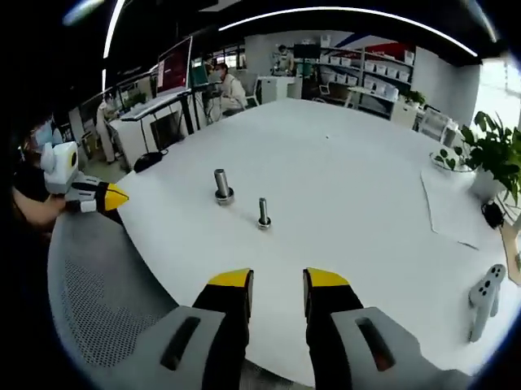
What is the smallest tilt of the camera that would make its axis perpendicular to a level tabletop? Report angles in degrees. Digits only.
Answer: 48
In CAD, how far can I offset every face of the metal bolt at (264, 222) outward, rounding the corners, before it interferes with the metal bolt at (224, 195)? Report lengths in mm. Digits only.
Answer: 75
